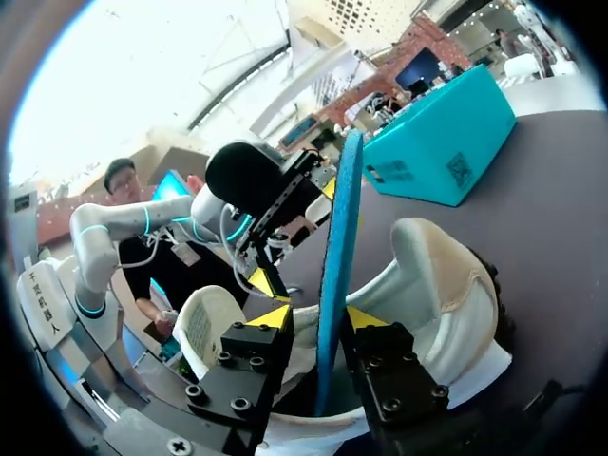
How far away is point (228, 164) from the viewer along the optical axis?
186 millimetres

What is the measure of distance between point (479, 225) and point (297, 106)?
7636 millimetres

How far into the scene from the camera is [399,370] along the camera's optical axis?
0.06 metres

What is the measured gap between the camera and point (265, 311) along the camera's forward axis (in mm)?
521

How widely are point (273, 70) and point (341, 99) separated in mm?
2708

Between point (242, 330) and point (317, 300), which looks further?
point (317, 300)

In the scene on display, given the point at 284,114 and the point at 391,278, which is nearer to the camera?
the point at 391,278

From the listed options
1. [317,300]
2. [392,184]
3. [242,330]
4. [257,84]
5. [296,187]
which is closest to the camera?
[242,330]

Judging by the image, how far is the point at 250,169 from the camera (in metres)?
0.20

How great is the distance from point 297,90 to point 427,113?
7.44 m

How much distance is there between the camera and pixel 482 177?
0.23 m

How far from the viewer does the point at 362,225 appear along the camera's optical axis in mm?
488

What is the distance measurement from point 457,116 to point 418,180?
0.434 feet

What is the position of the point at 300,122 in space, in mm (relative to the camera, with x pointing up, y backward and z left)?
(4028, -6429, 637)

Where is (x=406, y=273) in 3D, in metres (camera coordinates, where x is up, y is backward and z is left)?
(-0.024, -0.114, -0.054)

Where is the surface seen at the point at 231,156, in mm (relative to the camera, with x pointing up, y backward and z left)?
(80, -184, 90)

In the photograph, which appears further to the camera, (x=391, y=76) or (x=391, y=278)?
(x=391, y=76)

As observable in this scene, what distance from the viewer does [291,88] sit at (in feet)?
18.59

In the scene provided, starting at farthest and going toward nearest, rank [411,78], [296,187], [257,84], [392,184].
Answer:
1. [257,84]
2. [411,78]
3. [392,184]
4. [296,187]

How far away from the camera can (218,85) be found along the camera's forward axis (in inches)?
184.16

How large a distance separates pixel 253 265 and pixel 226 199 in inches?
3.15

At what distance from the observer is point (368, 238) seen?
0.41 meters

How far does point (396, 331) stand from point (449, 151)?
25.8cm
